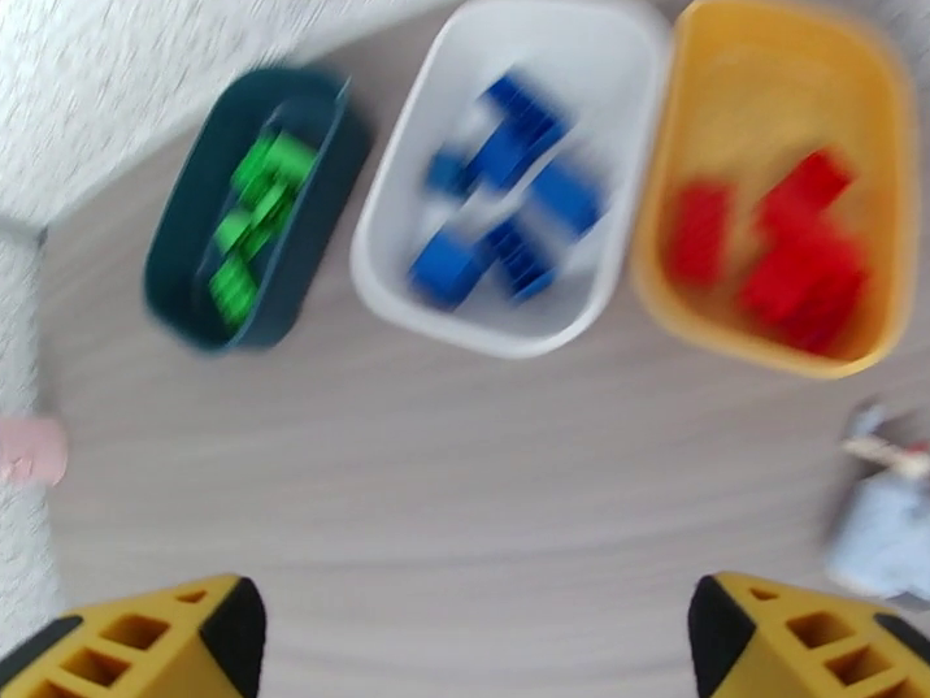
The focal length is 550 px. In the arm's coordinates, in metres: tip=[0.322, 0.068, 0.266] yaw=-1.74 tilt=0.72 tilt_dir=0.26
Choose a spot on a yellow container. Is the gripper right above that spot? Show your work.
Yellow container: pixel (776, 46)
Spot straight below the gripper: (628, 484)
Error right in the picture ≈ 0.141 m
Error up in the picture ≈ 0.297 m
Picture right, in the arm's axes = (cos(yaw), sin(yaw)) = (cos(-1.74), sin(-1.74)) = (-0.168, -0.986)
Picture up, in the arm's axes = (-sin(yaw), cos(yaw)) = (0.986, -0.168)
Move = error right * picture right + error up * picture up = 0.141 * (-0.168, -0.986) + 0.297 * (0.986, -0.168) = (0.269, -0.189) m
Goal = tip + move = (0.322, 0.068) + (0.269, -0.189) = (0.591, -0.121) m
Distance to move = sqrt(0.269^2 + (-0.189)^2) = 0.329 m
Lined up (within 0.02 m)? 0.329 >= 0.02, so no
